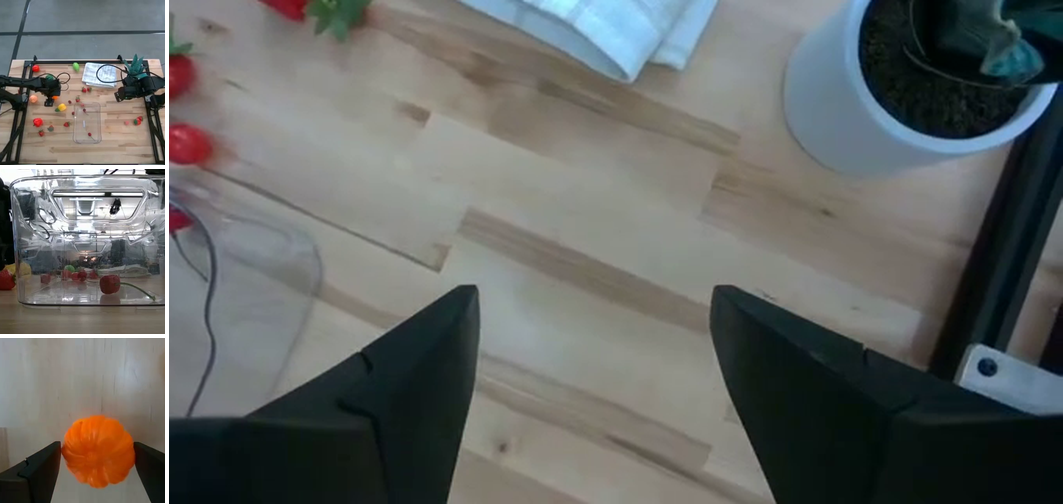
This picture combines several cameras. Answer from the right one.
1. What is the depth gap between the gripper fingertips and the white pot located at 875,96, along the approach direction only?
0.140 m
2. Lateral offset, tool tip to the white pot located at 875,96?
right 0.135 m
